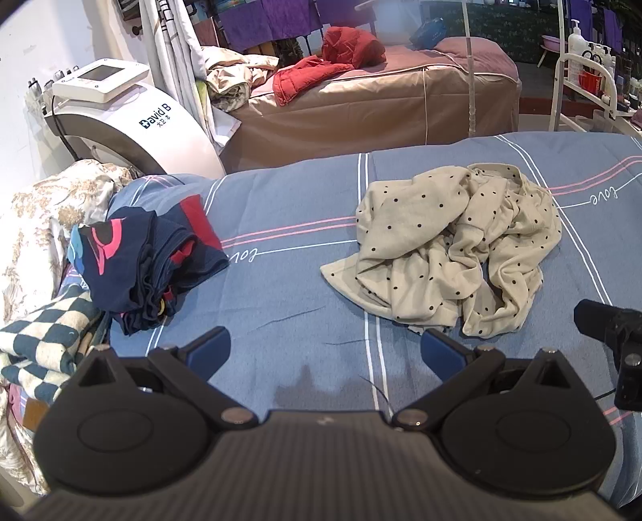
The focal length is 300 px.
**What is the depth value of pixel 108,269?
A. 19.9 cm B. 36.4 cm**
B

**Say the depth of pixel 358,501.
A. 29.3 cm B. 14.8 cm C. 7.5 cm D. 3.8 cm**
D

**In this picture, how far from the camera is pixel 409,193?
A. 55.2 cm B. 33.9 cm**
B

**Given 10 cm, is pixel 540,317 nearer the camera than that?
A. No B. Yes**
A

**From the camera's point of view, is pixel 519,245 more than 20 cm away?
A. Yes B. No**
A

